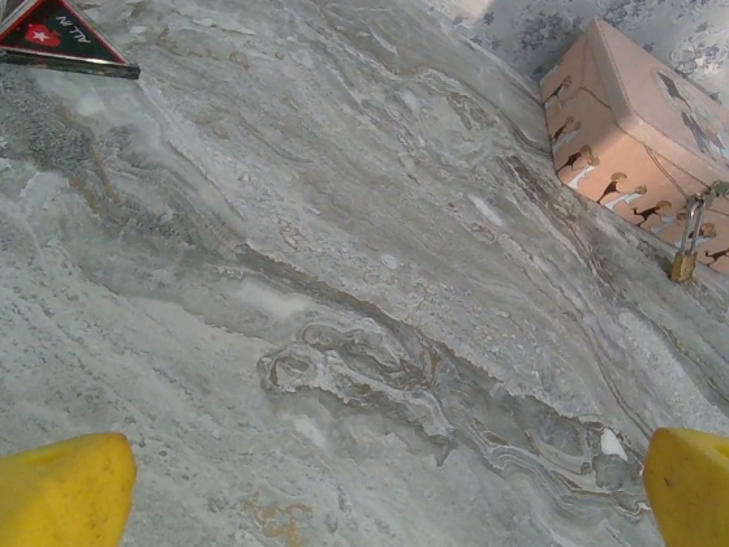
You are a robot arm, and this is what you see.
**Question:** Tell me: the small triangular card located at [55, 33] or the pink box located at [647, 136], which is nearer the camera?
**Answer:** small triangular card

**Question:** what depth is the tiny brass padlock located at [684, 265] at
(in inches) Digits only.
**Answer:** 18.0

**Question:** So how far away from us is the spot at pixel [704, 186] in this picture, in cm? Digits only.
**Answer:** 44.1

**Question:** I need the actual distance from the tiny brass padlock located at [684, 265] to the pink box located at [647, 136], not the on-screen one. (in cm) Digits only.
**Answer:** 13.0

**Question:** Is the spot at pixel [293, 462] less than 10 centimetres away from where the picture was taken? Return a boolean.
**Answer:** false

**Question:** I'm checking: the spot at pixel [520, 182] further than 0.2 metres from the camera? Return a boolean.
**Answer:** true

